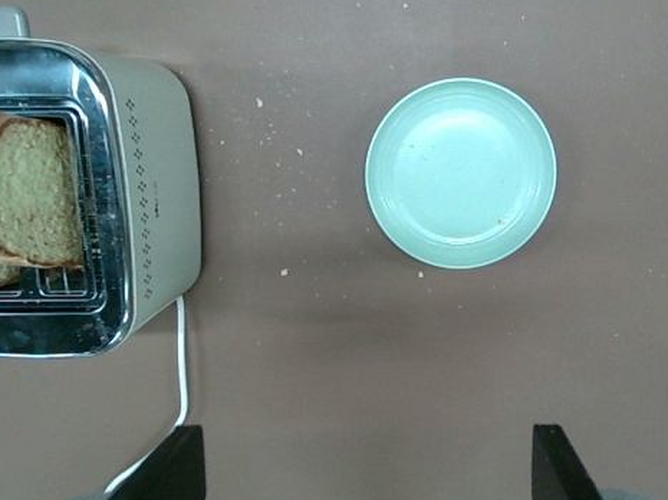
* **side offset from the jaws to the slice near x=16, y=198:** 26.3 centimetres left
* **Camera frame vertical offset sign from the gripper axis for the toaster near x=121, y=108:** up
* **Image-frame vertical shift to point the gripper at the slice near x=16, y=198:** up
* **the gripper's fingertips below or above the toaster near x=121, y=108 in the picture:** below
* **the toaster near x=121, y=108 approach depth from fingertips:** 27.4 centimetres
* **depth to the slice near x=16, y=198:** 38.7 centimetres
